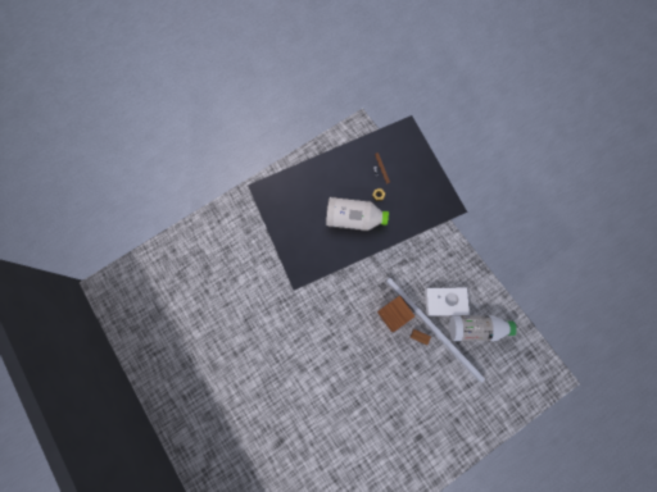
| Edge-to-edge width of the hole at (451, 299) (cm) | 3 |
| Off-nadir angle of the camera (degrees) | 14 |
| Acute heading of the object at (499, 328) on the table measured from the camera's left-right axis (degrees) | 0 |
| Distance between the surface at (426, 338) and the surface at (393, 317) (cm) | 9 |
